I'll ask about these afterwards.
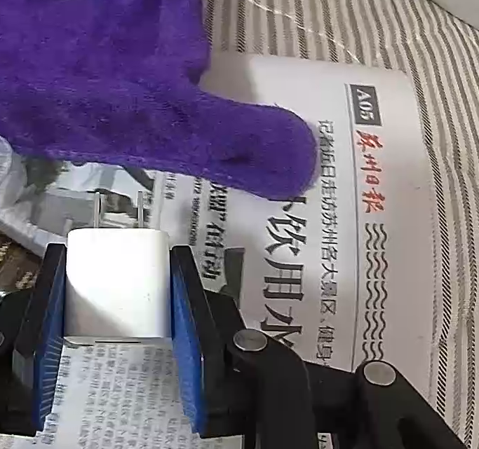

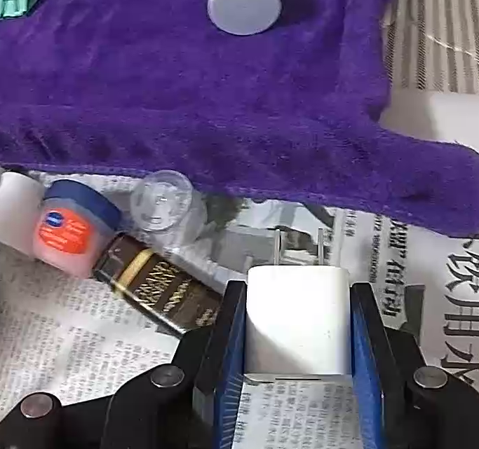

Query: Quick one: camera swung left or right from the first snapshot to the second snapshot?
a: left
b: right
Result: a
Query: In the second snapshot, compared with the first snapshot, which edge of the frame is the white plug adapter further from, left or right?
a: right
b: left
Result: b
